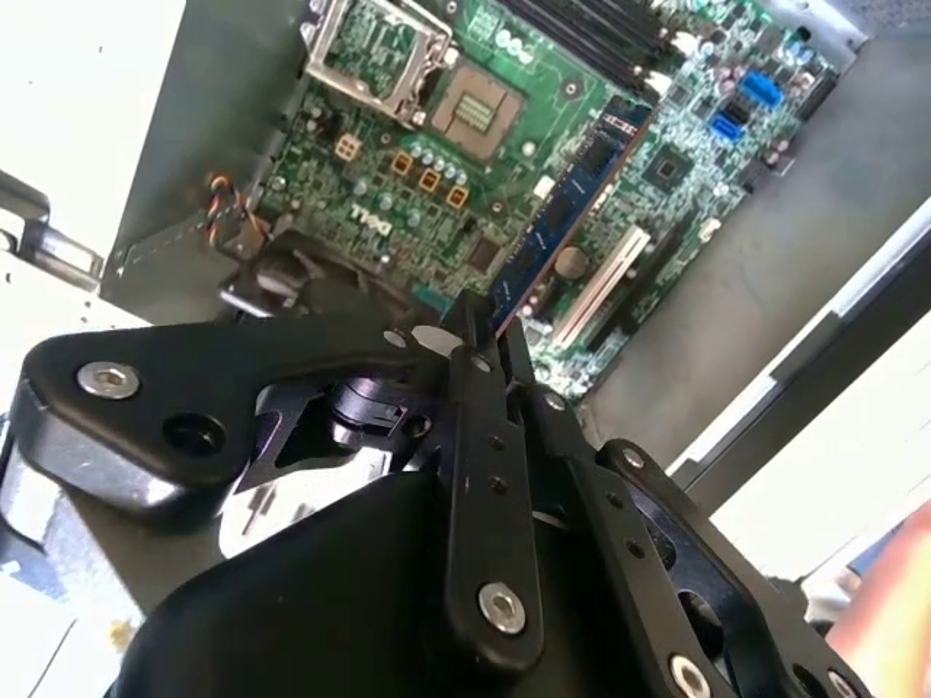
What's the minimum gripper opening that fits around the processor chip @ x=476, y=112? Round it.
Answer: 4cm
